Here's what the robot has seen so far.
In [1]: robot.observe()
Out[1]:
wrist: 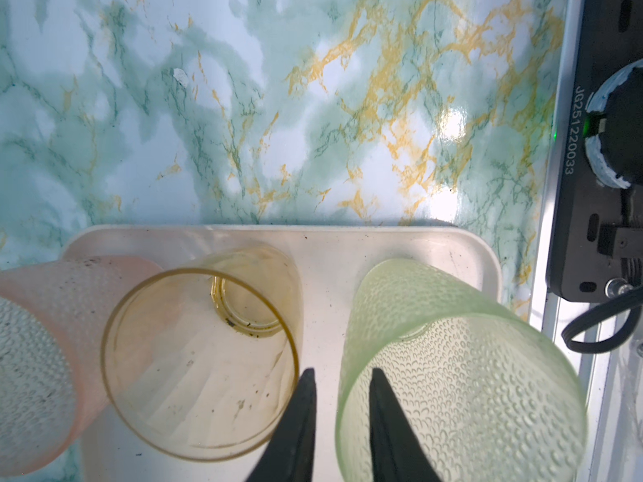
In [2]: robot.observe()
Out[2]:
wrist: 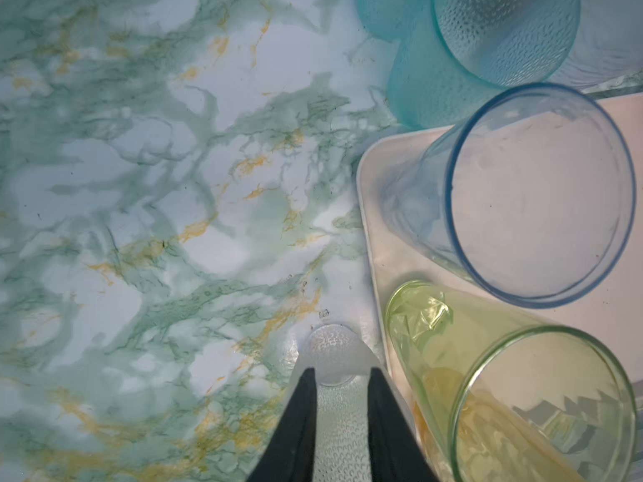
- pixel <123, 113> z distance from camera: 9 inches
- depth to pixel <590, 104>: 4 inches
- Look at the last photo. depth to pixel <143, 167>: 9 inches
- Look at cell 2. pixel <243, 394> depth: 10 inches
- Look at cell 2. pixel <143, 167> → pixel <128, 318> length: 5 inches
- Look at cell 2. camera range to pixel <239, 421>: 10 inches
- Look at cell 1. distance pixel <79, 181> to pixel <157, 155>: 2 inches
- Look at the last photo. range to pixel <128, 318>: 10 inches
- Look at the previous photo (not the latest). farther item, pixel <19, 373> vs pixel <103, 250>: Pixel <103, 250>
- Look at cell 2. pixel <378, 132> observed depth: 9 inches
